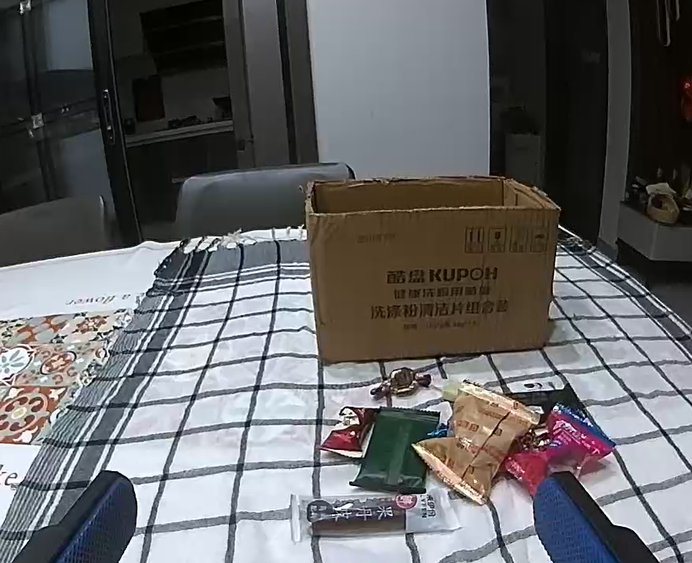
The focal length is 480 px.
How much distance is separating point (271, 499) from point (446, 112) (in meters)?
1.48

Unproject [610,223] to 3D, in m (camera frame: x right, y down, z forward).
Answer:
(1.611, -0.393, 2.635)

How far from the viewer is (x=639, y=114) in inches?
86.47

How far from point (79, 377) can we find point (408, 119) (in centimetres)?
135.5

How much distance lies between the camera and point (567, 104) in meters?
3.03

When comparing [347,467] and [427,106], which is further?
[427,106]

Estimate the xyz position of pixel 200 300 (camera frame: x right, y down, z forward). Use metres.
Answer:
(-0.196, 0.023, 0.631)

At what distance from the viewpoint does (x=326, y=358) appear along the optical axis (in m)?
0.46

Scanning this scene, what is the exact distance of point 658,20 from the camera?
192.8 cm

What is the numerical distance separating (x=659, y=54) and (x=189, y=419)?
9.335 feet

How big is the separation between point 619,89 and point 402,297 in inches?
105.63

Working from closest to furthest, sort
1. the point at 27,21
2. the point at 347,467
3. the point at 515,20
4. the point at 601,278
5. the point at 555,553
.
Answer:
the point at 555,553, the point at 347,467, the point at 601,278, the point at 27,21, the point at 515,20

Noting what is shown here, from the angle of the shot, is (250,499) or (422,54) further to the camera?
(422,54)

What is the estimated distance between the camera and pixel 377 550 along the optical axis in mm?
267

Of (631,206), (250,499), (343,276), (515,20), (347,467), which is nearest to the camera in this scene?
(250,499)

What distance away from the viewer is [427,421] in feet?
1.22

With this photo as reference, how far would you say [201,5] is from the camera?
3.16 metres

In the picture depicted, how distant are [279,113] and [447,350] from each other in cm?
138.9

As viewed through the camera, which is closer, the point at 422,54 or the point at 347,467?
the point at 347,467

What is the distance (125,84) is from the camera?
3.48 metres

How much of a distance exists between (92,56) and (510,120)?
3.09 meters

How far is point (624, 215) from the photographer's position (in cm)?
239.1

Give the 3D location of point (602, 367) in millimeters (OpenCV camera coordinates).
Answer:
(258, 80, 431)
